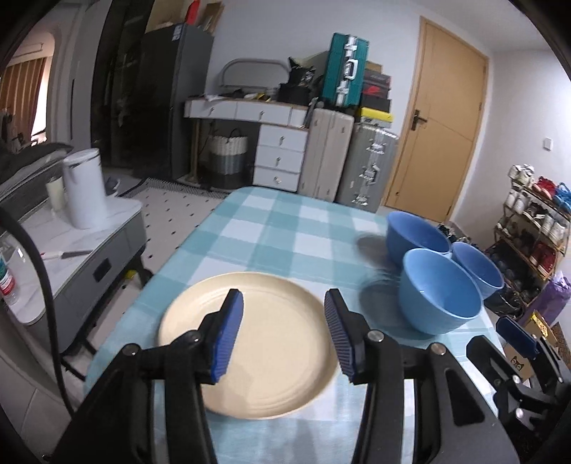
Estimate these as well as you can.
In three-dimensional space, how far apart are the surface at (276, 136) and the surface at (394, 150)?
1: 40cm
2: 85cm
-> 2
Looking from the camera, how much further away is the surface at (394, 150) than the surface at (124, 205)?
1: 73cm
2: 125cm
-> 1
how far apart the surface at (124, 205) and the surface at (171, 211)
1: 16cm
2: 150cm
3: 34cm
4: 71cm
-> 4
Distance to the surface at (171, 211) exceeds distance to the surface at (377, 286) by how much?
1: 195cm
2: 868cm
3: 92cm
4: 411cm
-> 3
Has the surface at (276, 136) got more than 90cm of space between it and the camera?
1: Yes
2: No
-> 1
I'm trying to tell which is farther from the camera, the surface at (162, 211) or the surface at (229, 324).
1: the surface at (162, 211)
2: the surface at (229, 324)
-> 1
Taking depth into account, what's the distance between the surface at (377, 286) and the surface at (162, 211)?
1: 278cm
2: 135cm
-> 2
